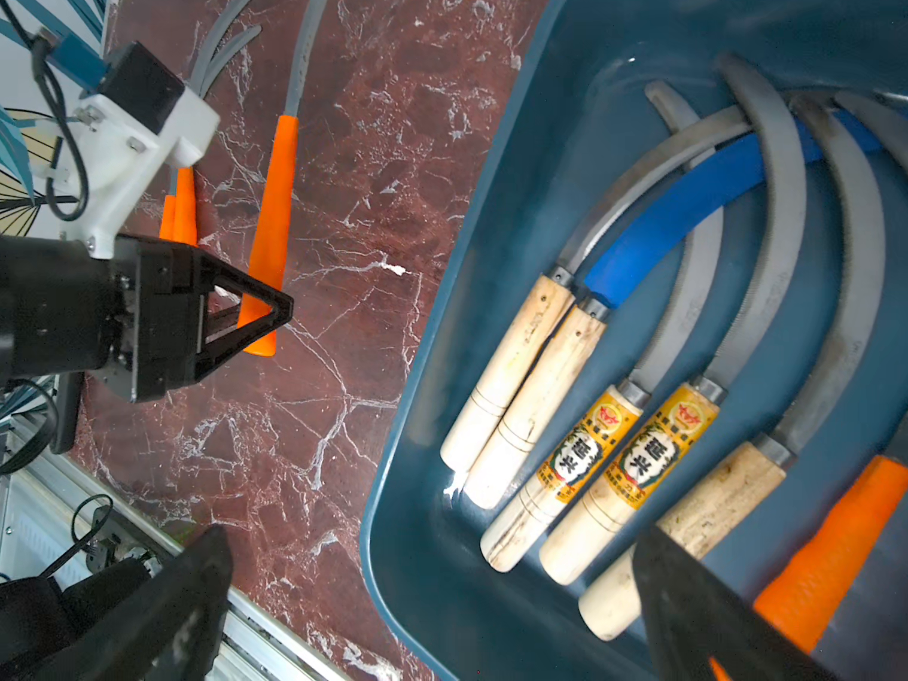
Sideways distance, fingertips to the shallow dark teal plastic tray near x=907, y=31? About 202 mm to the right.
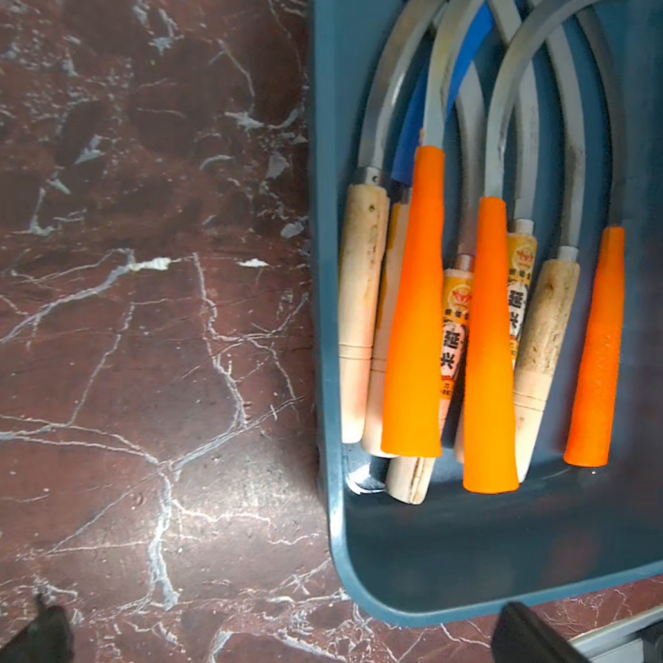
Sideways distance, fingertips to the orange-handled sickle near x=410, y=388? About 61 mm to the right.
